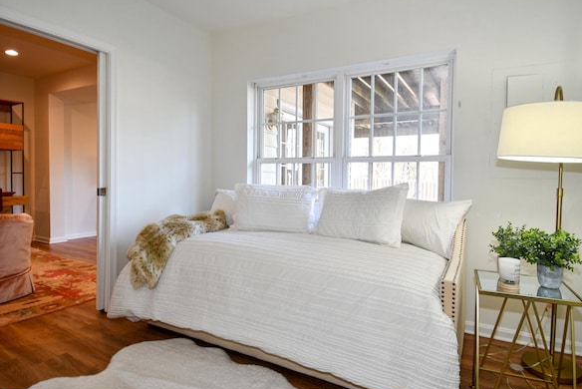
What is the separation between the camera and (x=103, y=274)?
2798 millimetres

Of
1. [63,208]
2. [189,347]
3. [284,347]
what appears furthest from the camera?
[63,208]

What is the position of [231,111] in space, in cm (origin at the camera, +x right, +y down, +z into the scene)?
(-62, -87, 365)

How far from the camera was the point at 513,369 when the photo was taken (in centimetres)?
202

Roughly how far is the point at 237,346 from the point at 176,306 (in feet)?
1.45

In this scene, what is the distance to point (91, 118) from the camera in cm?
601

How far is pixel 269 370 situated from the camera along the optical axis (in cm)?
189

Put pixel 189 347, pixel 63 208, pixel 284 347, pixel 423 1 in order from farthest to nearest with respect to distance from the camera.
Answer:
1. pixel 63 208
2. pixel 423 1
3. pixel 189 347
4. pixel 284 347

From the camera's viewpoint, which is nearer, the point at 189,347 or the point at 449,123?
the point at 189,347

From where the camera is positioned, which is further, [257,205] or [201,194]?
[201,194]

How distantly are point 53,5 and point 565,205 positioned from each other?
11.9ft

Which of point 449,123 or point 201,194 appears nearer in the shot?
point 449,123

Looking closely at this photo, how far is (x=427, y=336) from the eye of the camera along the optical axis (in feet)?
4.64

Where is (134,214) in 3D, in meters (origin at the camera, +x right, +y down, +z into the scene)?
(-1.34, 0.18, 2.97)

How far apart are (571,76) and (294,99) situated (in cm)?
214

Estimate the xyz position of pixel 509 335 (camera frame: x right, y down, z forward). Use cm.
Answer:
(150, 97, 240)

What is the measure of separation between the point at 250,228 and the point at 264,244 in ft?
1.77

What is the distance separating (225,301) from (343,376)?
2.40 feet

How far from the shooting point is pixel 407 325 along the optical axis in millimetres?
1466

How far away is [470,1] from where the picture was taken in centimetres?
251

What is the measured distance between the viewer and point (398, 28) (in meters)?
2.77

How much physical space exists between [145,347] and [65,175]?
4683 mm

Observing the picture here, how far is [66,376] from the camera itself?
180 centimetres
